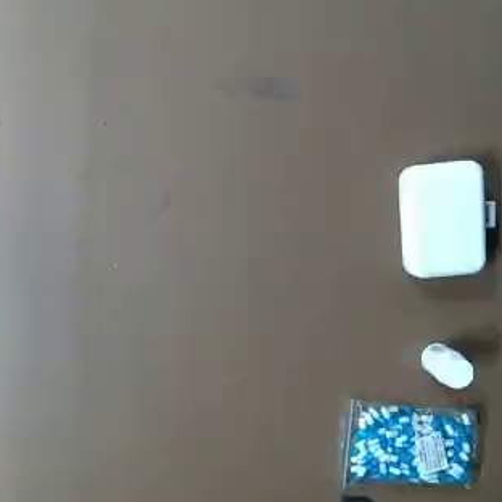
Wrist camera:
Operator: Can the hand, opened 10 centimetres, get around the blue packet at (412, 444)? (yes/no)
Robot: yes
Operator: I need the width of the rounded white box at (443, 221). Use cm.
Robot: 7.8 centimetres
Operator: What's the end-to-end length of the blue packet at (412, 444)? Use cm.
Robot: 14.3 centimetres
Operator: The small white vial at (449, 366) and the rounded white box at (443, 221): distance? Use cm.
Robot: 13.9 centimetres
